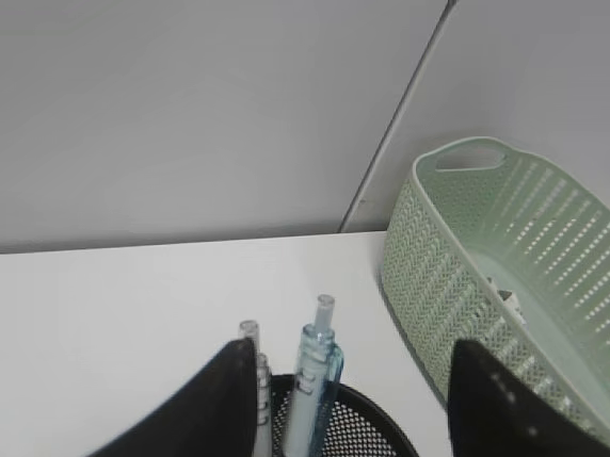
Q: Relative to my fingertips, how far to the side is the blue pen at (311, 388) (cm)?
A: 1.1 centimetres to the left
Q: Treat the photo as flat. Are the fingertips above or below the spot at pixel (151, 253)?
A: below
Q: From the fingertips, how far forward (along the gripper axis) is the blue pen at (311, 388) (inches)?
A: 1.1 inches
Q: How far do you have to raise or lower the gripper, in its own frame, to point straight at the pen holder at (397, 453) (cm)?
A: 5.8 centimetres down
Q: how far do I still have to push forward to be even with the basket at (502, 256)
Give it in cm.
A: 28.3 centimetres
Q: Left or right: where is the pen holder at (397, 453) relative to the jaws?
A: right
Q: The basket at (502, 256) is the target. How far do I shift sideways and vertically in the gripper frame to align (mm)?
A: 124 millimetres to the right, 91 millimetres down
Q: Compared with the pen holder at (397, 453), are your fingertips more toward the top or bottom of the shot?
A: top
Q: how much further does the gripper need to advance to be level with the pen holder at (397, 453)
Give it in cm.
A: 3.8 centimetres
